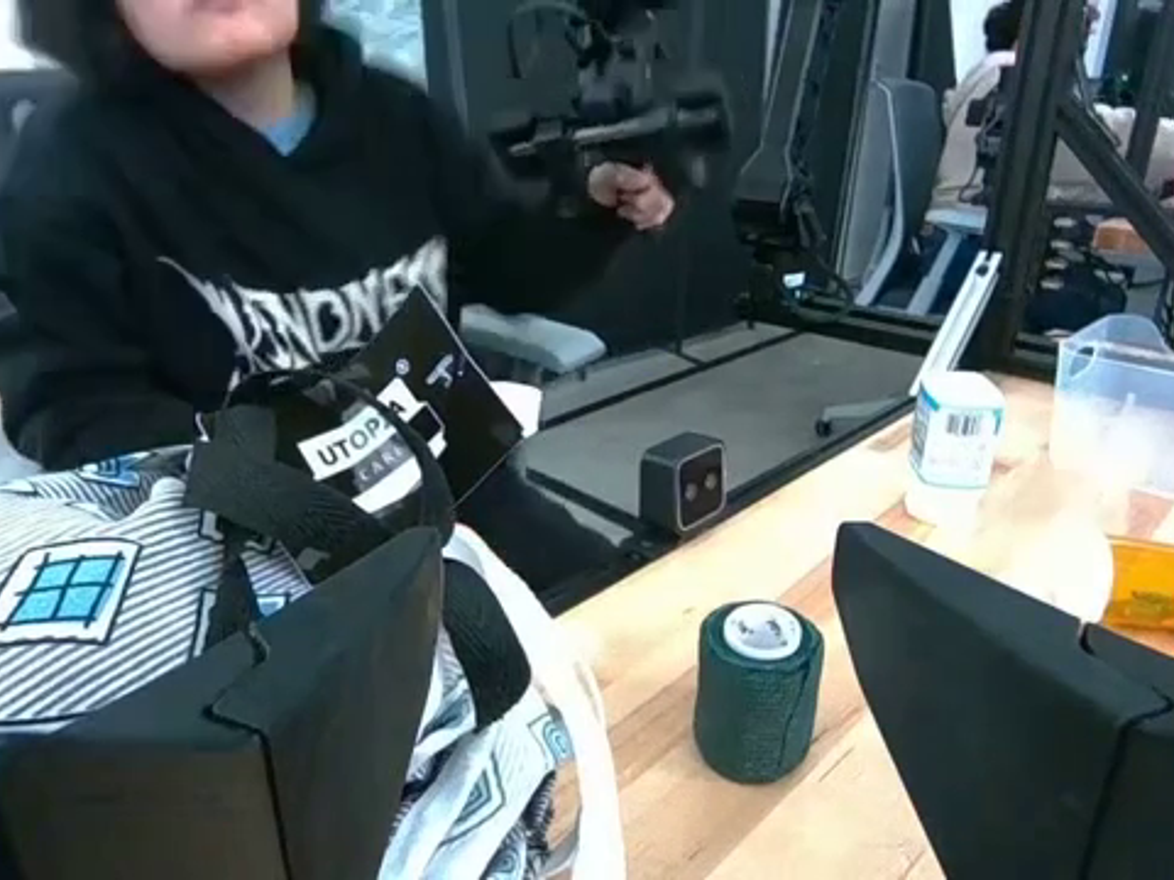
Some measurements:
### What distance separates the black hoodie from the camera in inches? Roughly is fine. Write numbers in words.
twenty-one inches

### Can the hand, opened 3 inches, get around the green tape roll?
yes

### Identify the one closer to the camera: the green tape roll or the garment at (1070, 184).
the green tape roll

### What's your best estimate of how long the green tape roll is in inches? Roughly is fine. Write numbers in words.
three inches

